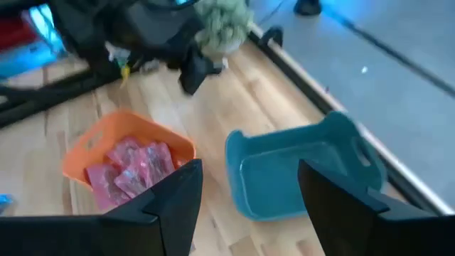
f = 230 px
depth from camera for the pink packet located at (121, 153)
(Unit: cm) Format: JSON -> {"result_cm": 42.9}
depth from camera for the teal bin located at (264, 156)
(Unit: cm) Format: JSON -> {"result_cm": 41.6}
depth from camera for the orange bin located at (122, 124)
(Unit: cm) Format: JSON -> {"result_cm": 43.3}
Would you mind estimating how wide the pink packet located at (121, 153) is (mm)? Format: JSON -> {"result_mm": 54}
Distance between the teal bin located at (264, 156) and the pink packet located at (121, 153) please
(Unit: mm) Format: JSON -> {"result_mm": 266}
